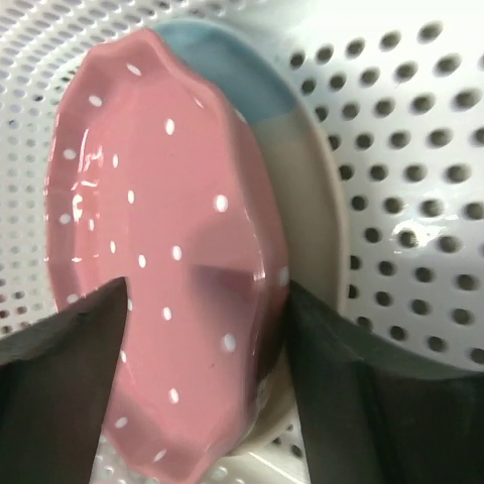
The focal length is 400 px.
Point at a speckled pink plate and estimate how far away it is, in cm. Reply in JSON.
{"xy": [158, 189], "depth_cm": 17.2}
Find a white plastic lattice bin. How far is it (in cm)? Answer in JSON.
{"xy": [417, 90], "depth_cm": 12.4}
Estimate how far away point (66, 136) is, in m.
0.226
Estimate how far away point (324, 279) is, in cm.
13.3
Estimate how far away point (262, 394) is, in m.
0.135
